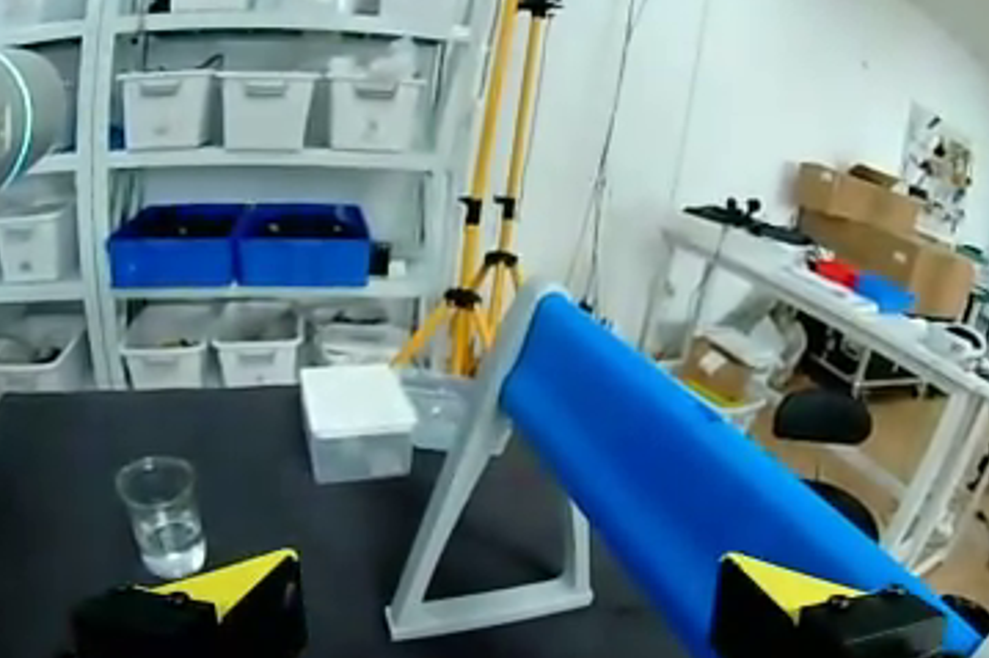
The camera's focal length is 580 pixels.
[request] how wide would u say the white box at column 356, row 408 is
Answer in inches. Return JSON.
[reply] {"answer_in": 4.2}
[request] From where this photo was taken, how far away is the white box at column 356, row 408 (inches)? Return JSON.
[reply] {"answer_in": 22.3}
